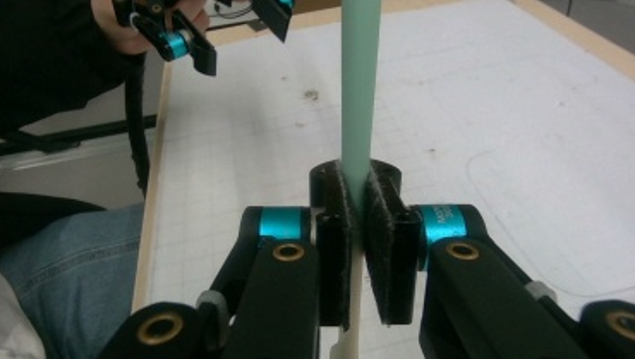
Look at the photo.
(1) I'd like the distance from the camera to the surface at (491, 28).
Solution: Around 0.506 m
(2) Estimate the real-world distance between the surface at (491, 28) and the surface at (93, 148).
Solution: Around 1.466 m
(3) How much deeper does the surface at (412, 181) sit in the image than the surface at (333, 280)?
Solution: Around 0.245 m
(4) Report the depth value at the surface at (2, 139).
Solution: Around 1.455 m
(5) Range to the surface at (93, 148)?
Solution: Around 1.451 m
